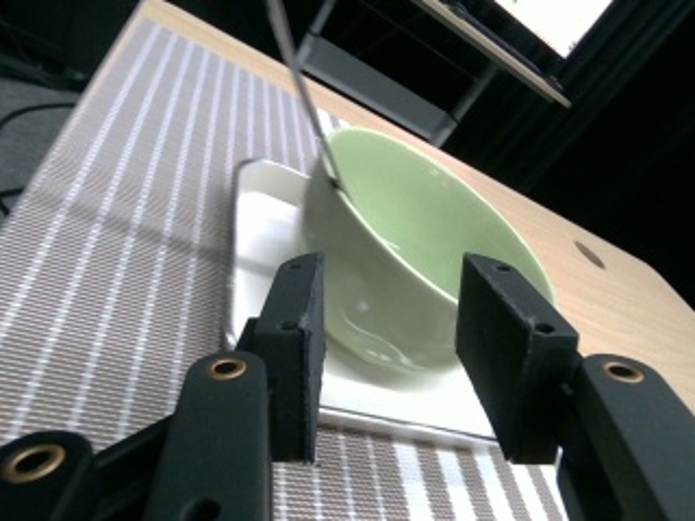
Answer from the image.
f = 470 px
What distance separates pixel x=18, y=137 from the camera? Answer in metres. Leave out the unit. 1.19
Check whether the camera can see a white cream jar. No.
I'd like the distance from the camera to pixel x=16, y=42. Answer in metres. Leave out the unit. 1.35
Quick check: how far is pixel x=420, y=96 from the green bowl at pixel x=413, y=250? Answer in metres. Leave out the unit. 2.19
